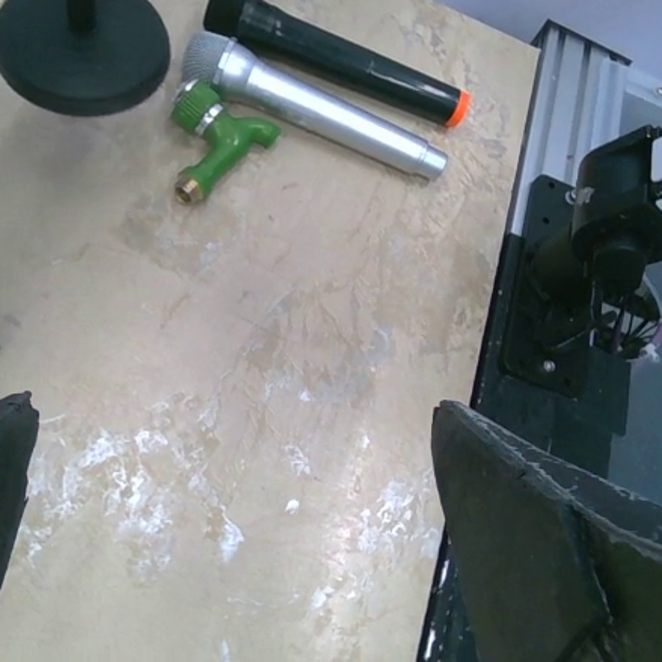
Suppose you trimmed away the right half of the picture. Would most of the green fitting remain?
yes
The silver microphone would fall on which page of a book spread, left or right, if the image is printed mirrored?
right
